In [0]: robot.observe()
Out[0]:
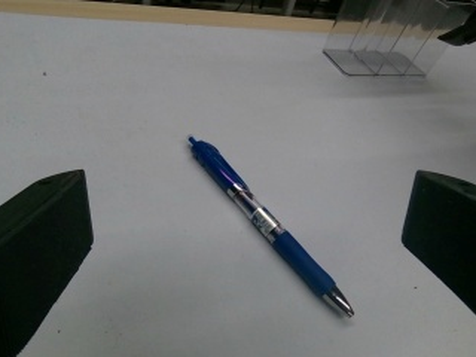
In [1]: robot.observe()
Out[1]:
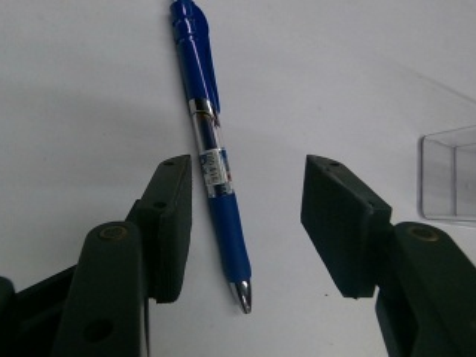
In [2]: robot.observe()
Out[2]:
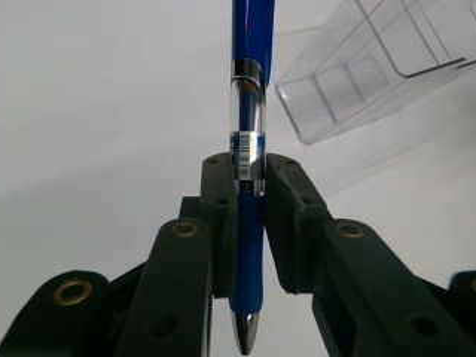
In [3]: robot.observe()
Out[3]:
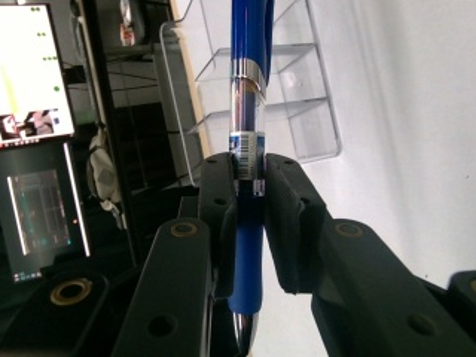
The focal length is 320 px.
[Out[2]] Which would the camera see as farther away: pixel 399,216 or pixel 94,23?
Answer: Pixel 399,216.
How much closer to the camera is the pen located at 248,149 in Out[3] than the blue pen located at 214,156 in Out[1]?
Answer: 1.9in.
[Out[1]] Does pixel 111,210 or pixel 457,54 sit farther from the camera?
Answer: Pixel 457,54.
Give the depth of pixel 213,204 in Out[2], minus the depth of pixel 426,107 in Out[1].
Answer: -6.3in.
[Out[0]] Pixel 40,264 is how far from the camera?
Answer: 2.5in.
